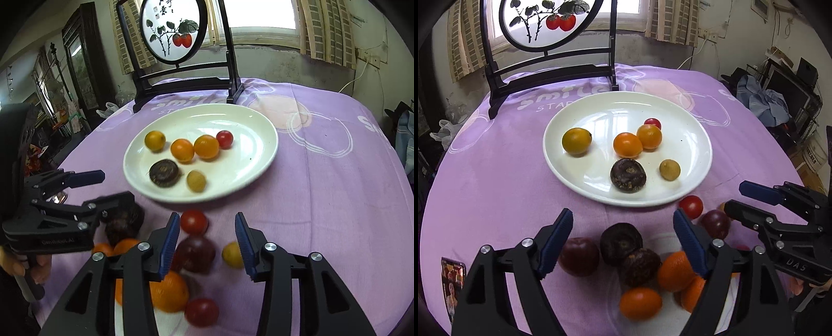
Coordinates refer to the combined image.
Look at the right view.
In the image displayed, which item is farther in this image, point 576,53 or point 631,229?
point 576,53

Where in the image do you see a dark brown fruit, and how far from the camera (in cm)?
(621,243), 14.1 cm

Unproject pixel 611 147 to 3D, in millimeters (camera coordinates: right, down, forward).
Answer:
(-16, -35, 240)

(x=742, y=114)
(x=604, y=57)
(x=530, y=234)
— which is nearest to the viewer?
(x=530, y=234)

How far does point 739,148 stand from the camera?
0.264 metres

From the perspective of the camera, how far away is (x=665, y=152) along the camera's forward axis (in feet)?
0.780

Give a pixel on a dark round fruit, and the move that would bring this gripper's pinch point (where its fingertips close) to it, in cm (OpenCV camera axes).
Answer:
(628,176), offset (0.7, -2.8, 4.8)

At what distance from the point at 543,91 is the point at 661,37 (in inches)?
26.46

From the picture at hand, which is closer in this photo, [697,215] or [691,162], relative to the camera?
[697,215]

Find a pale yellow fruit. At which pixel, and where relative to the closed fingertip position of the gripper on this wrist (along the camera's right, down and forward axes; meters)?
(670,169), offset (0.059, -0.035, 0.060)

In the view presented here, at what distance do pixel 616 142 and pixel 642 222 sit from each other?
4.16 inches

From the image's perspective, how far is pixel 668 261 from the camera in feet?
0.403

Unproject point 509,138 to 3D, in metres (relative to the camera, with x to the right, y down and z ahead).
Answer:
(-0.216, -0.060, 0.245)

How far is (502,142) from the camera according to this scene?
9.40 inches

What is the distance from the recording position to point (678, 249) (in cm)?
15.7

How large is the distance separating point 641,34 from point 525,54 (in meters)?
0.736

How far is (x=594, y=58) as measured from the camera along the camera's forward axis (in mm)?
814

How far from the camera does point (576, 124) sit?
26.5 centimetres

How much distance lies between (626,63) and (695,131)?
2.973 feet

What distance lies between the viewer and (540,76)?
33.2 centimetres
